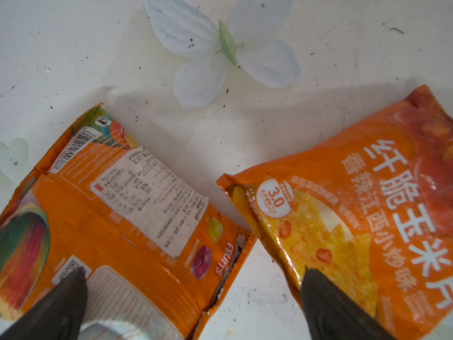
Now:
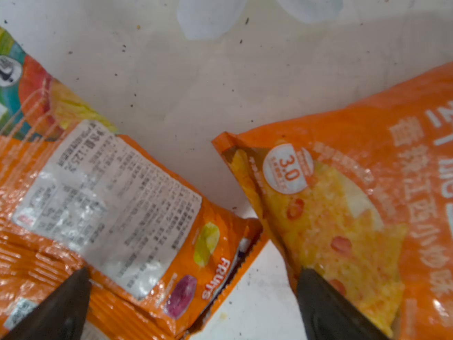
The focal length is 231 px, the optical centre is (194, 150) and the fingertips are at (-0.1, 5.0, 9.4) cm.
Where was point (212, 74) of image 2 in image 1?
[204, 132]
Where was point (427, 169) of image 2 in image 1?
[373, 189]
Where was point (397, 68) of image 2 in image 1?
[352, 115]
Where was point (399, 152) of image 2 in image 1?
[352, 178]
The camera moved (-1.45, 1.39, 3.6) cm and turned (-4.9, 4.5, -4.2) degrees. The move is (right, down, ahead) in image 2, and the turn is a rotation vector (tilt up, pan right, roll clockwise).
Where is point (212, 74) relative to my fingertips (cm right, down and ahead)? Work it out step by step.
In image 1: (204, 132)
Lens distortion: small
Corrected for the turn = (204, 132) rotated by (4.9, -4.5, 4.2) degrees = (188, 112)
Shift in y = 112 - 74 = 38 px
Pixels from centre = 112 - 150 = -38 px
Depth = (focal length × move down - pixels from centre × move ahead) / shift = (231 × 1.39 - (-38) × 3.6) / 38 = (321.09 - (-136.8)) / 38 = 457.89 / 38 = 12.0 cm
Right of the camera ≈ 1.0 cm
Down from the camera ≈ -3.7 cm
Offset = (right, down, depth) - fingertips = (1.0, -3.7, 12.0) - (-0.1, 5.0, 9.4) = (1.1, -8.7, 2.6) cm
Between the fingers? no
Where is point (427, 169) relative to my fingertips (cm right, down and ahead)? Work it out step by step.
In image 1: (373, 189)
Lens distortion: small
Corrected for the turn = (373, 189) rotated by (4.9, -4.5, 4.2) degrees = (341, 179)
Shift in x = 341 - 427 = -86 px
Pixels from centre = 341 - 194 = 147 px
Depth = (focal length × move right - pixels from centre × move ahead) / shift = (231 × (-1.45) - 147 × 3.6) / (-86) = (-334.95 - 529.2) / (-86) = -864.15 / (-86) = 10.0 cm
Right of the camera = (x - centre x) × depth / focal length = (427 - 194) × 10.0 / 231 = 10.1 cm
Down from the camera = (y - centre y) × depth / focal length = (169 - 150) × 10.0 / 231 = 0.8 cm
Offset = (right, down, depth) - fingertips = (10.1, 0.8, 10.0) - (-0.1, 5.0, 9.4) = (10.2, -4.2, 0.6) cm
Between the fingers? no
